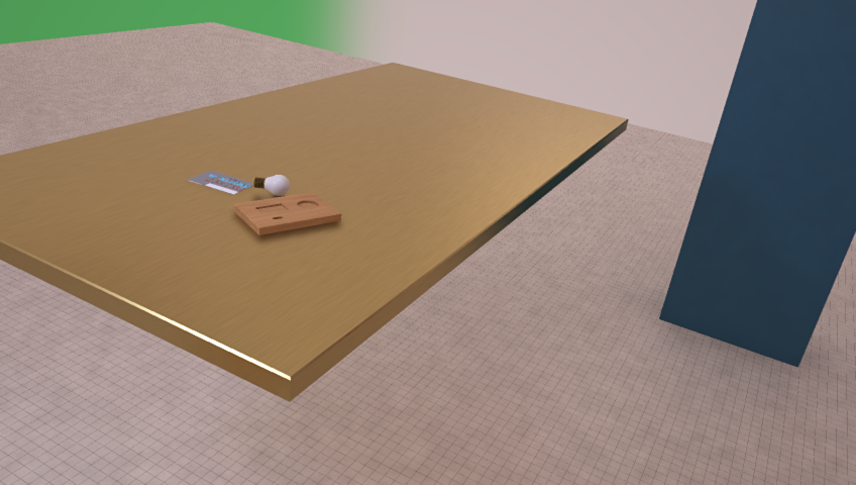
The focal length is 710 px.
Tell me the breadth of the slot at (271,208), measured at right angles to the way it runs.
2.2 cm
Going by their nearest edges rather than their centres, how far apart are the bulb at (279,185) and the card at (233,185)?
1.7 cm
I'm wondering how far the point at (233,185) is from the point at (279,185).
8.2 cm
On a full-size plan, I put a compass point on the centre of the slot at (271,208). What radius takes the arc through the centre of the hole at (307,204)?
5.3 cm
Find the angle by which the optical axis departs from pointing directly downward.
64°
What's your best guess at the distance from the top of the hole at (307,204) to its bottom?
0.4 cm
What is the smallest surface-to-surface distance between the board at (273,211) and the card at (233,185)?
5.4 cm
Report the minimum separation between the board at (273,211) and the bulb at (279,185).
1.4 cm
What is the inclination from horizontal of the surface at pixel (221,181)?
0°
